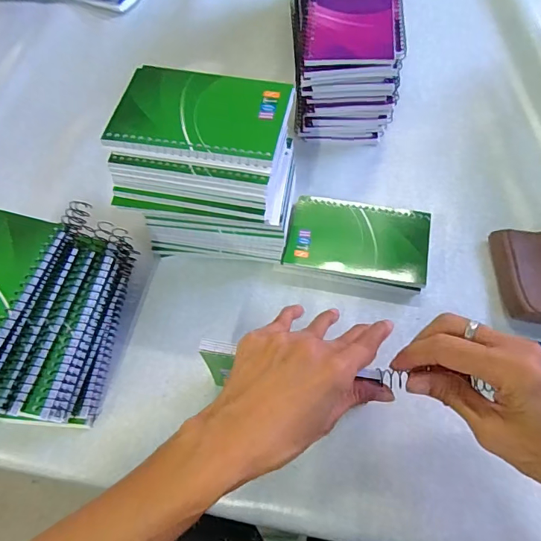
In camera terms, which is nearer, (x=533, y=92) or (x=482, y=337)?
(x=482, y=337)

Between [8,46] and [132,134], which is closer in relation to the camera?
[132,134]

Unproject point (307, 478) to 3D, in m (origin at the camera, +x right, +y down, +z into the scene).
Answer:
(0.029, 0.162, 0.341)

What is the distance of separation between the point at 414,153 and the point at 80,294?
370 mm

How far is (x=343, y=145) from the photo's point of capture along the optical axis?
494 mm

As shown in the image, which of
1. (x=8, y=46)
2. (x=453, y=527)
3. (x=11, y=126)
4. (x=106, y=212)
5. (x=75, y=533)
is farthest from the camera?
(x=8, y=46)

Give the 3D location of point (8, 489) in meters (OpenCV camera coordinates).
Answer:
(-0.686, 0.575, 1.143)

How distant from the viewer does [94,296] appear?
0.345 metres

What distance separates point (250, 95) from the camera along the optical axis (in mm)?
338

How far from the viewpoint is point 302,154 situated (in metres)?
0.488

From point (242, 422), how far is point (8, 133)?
489mm

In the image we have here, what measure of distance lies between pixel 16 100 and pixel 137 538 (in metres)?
0.550

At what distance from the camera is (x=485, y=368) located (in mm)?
247

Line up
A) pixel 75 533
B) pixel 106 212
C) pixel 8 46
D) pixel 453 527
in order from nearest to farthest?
pixel 75 533 < pixel 453 527 < pixel 106 212 < pixel 8 46

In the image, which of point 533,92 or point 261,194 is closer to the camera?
point 261,194

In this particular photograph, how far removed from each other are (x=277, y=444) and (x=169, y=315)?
0.642 ft

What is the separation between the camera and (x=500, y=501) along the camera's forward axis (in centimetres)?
32.0

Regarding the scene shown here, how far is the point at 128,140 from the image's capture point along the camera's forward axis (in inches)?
12.54

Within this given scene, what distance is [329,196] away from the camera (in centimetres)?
46.0

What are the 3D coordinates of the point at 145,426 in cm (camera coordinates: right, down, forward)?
(-10.5, 13.2, 36.9)

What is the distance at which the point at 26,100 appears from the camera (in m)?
0.559

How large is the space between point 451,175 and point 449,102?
110mm

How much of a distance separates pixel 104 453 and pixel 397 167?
398mm
